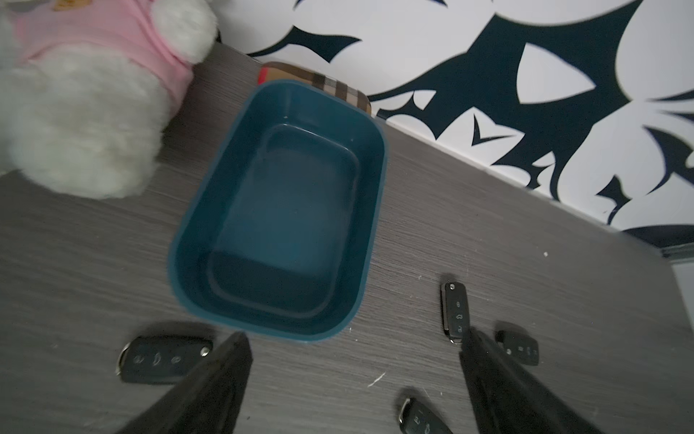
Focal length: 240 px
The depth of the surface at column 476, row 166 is 46 centimeters.
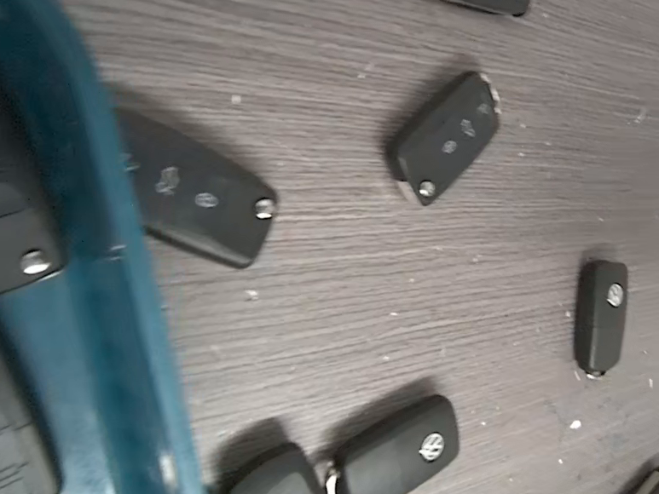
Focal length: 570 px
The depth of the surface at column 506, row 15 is 28 centimeters.
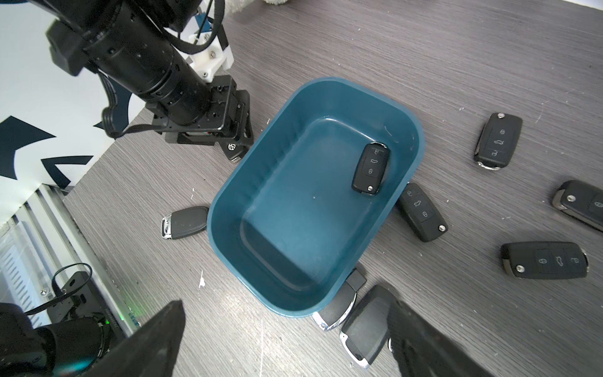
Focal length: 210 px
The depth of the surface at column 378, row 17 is 36 centimeters.
